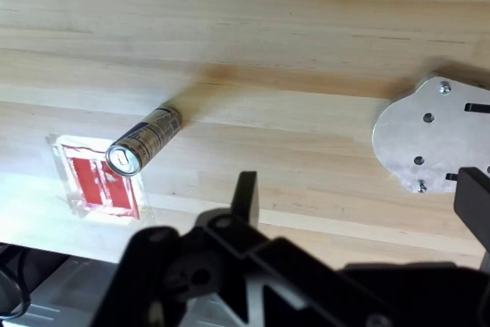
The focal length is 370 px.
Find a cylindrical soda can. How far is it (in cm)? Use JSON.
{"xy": [132, 150], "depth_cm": 50.2}
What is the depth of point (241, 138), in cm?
60.9
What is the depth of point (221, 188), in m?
0.673
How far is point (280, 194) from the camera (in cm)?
65.0
